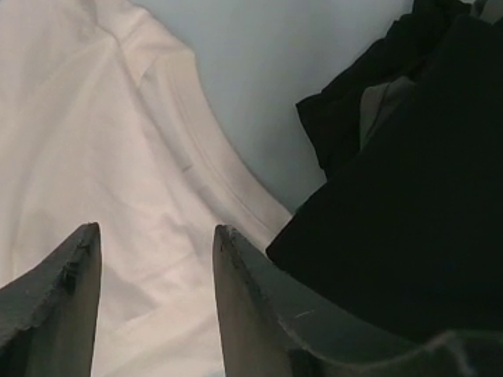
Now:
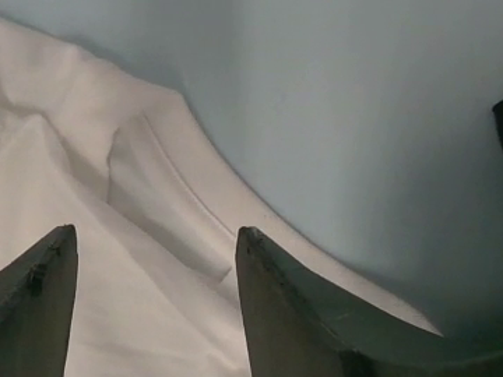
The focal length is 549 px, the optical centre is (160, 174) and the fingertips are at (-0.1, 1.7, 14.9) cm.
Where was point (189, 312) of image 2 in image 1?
[166, 177]
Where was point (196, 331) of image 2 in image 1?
[166, 191]
